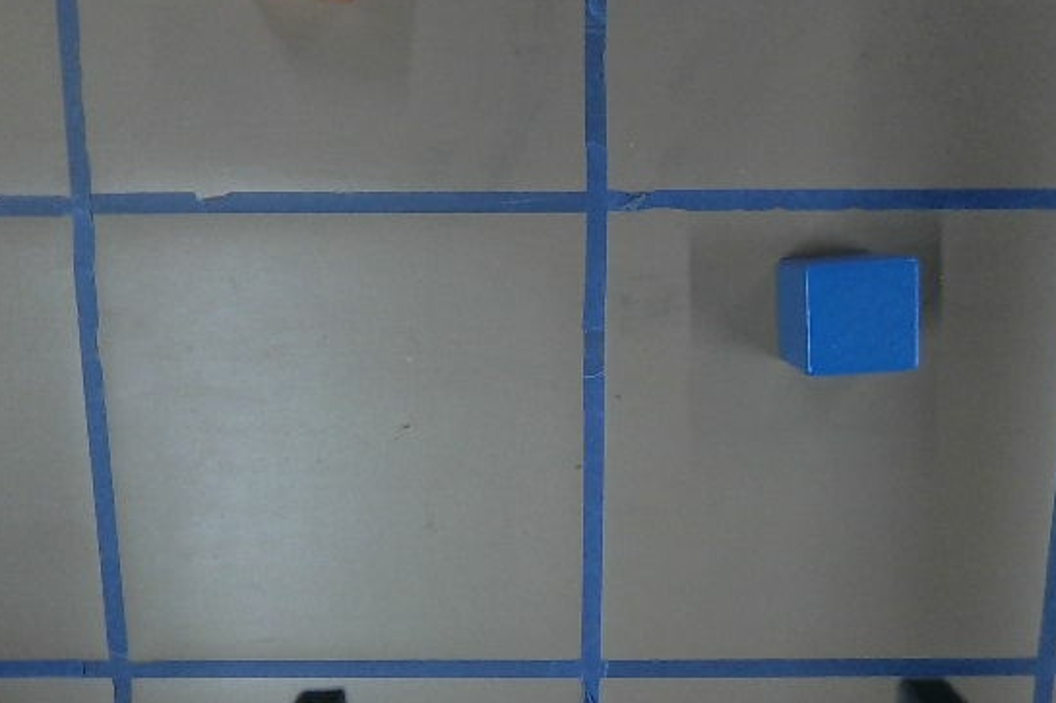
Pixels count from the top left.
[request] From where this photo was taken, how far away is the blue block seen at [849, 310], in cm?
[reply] 39 centimetres
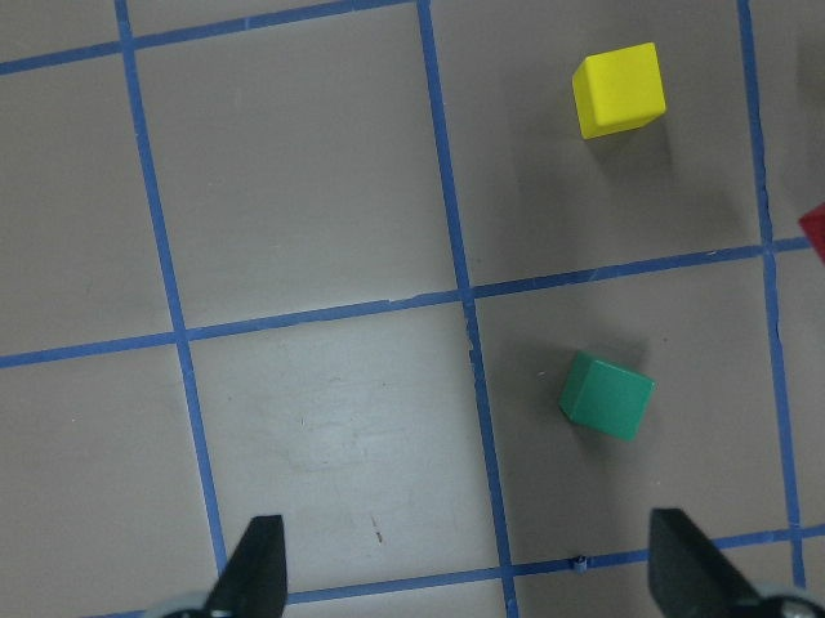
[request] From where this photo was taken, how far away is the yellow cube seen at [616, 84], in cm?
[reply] 42 centimetres
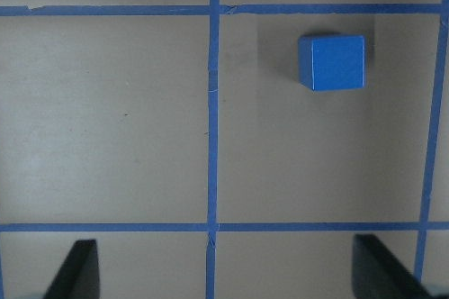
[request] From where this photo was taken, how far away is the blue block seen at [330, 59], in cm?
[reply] 39 centimetres
